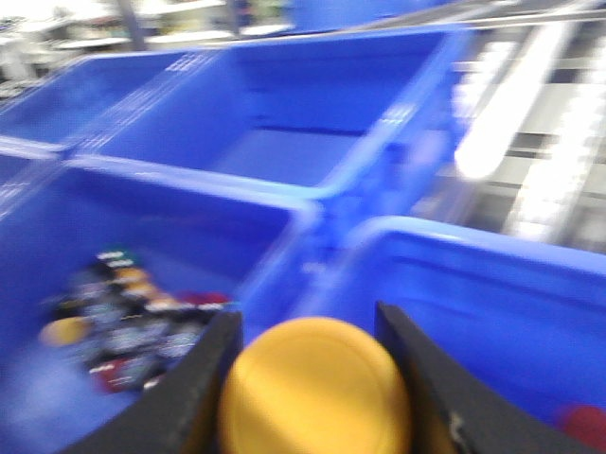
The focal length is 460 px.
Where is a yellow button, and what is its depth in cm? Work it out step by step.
Pixel: (314, 388)
Edge pixels: (224, 385), (404, 385)
Size in pixels = 404 - 224 = 180 px
Physical size ≈ 3.4 cm
Depth = focal length × physical size / size in pixels = 460 × 3.4 / 180 = 8.7 cm
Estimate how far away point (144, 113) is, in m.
0.716
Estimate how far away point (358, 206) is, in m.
0.424
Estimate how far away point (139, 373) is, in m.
0.491
